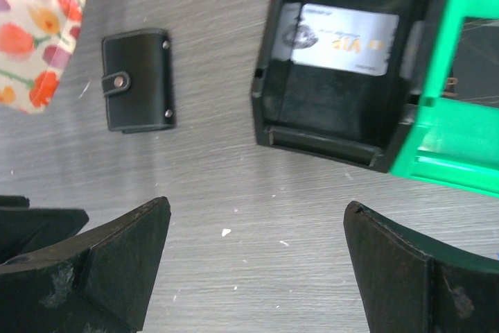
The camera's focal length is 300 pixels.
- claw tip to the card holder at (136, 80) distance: 24.1 centimetres
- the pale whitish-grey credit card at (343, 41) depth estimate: 28.0 centimetres
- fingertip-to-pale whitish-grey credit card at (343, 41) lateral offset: right 8.1 centimetres
